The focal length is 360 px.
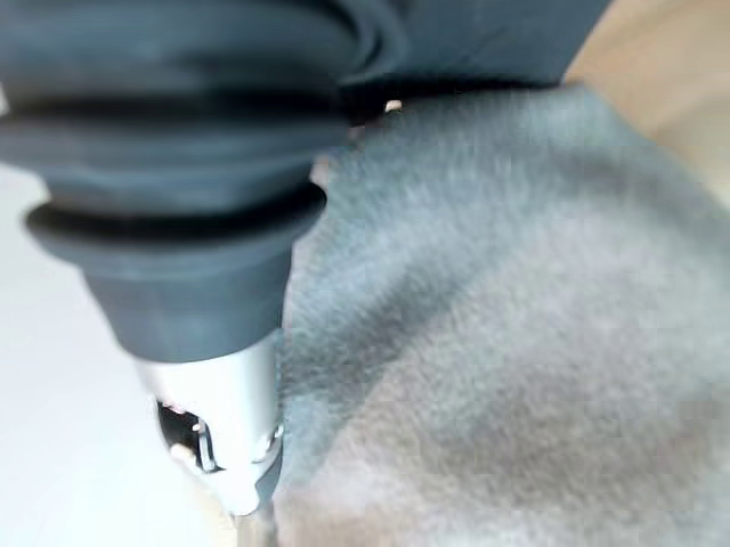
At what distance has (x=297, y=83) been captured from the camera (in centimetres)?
5.7

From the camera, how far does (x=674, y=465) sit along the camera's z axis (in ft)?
0.294

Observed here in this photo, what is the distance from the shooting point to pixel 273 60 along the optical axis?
0.053m

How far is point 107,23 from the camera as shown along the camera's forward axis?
0.067 metres

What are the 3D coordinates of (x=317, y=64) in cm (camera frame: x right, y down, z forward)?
(-0.5, -3.7, 5.9)

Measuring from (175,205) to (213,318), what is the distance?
0.022m

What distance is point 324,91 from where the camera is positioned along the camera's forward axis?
63mm

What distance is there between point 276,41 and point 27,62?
0.060m

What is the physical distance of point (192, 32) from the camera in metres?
0.070

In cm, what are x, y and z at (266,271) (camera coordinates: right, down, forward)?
(-1.6, -0.4, 7.1)

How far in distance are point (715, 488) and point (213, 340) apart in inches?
4.92

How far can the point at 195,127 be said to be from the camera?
0.077 meters

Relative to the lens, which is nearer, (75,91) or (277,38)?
(277,38)

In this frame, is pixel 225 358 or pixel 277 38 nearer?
pixel 277 38

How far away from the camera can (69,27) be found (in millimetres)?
67

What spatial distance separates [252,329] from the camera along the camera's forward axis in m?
0.077

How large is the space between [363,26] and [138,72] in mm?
47

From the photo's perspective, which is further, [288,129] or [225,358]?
[225,358]

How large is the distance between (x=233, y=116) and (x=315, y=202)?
23mm

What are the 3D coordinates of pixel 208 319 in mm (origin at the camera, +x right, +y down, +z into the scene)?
(-28, 5, 71)

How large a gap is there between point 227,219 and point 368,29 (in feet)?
0.166
